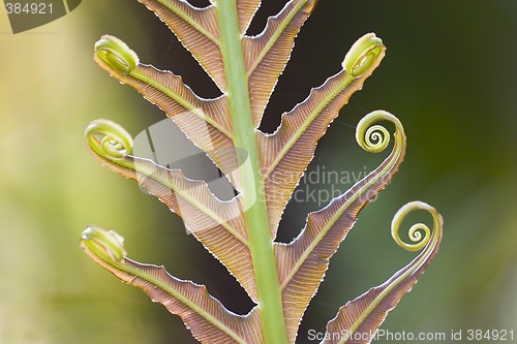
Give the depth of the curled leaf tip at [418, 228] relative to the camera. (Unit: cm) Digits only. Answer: 26.1
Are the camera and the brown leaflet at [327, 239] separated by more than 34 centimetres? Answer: no
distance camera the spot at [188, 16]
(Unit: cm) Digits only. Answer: 24.3
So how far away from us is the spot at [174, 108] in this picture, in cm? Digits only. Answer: 24.0
